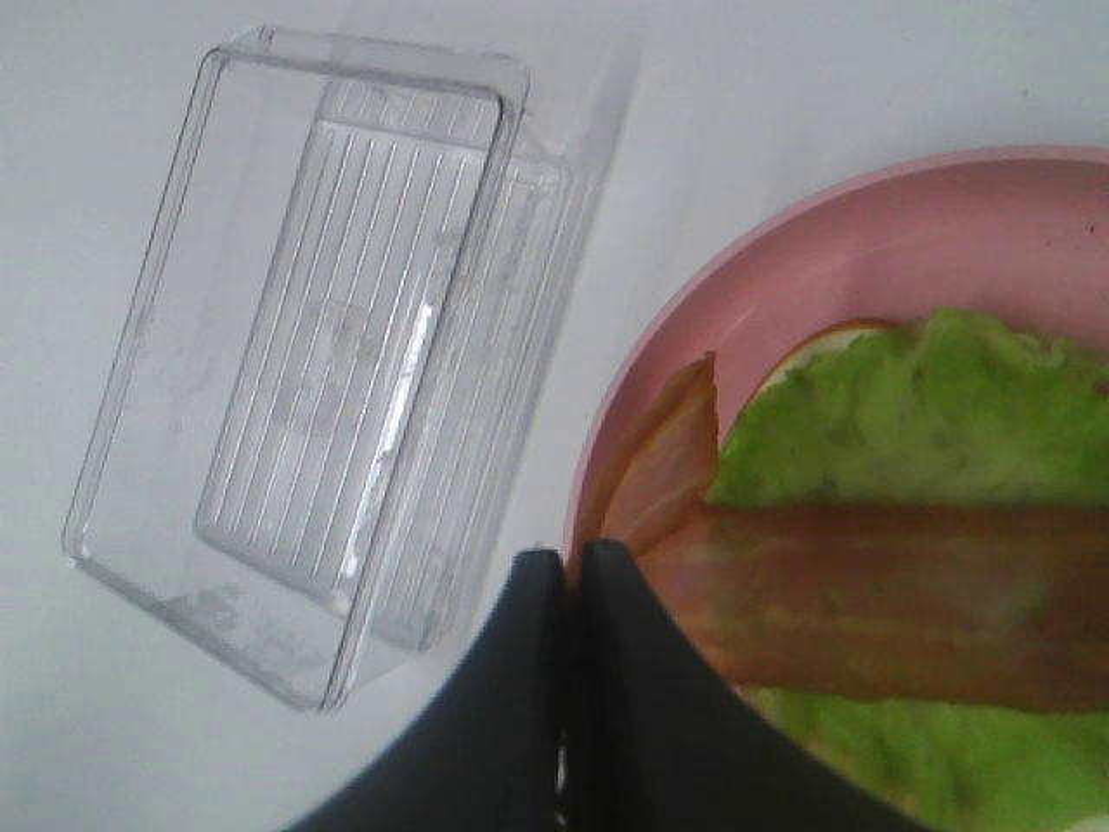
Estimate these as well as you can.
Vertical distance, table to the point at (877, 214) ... 0.9 inches
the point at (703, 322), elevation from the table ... 0.9 inches
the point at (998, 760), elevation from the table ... 1.1 inches
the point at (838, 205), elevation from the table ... 1.1 inches
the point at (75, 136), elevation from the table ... 0.0 inches
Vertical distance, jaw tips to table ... 5.6 inches
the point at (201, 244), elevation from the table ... 0.9 inches
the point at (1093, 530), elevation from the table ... 1.3 inches
